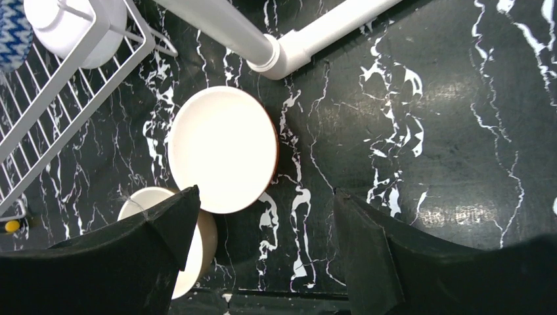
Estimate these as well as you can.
### Ignoring the half of the frame that the part of the rack @ x=52, y=93 is in, which half remains to look at, left or right?
Right.

### To move the rack @ x=52, y=93 closer to the middle of the picture, which way would it have to go, right or left?
Right.

